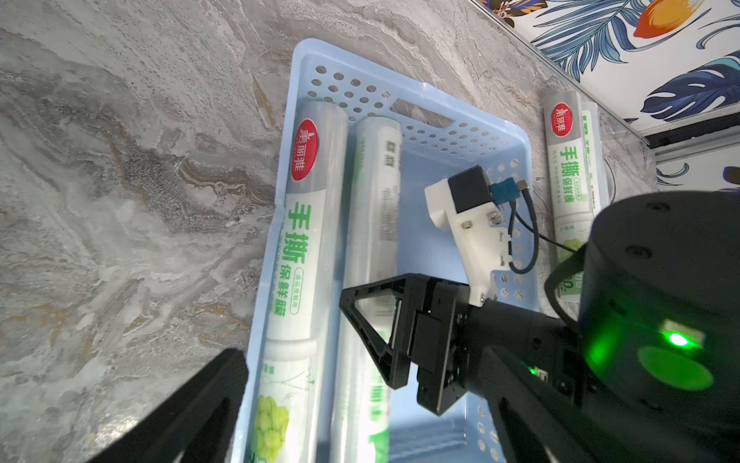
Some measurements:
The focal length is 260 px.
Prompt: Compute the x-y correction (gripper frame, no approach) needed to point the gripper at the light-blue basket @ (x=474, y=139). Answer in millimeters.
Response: Right 119 millimeters and up 33 millimeters.

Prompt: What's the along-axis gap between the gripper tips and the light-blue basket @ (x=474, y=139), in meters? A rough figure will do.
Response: 0.22 meters.

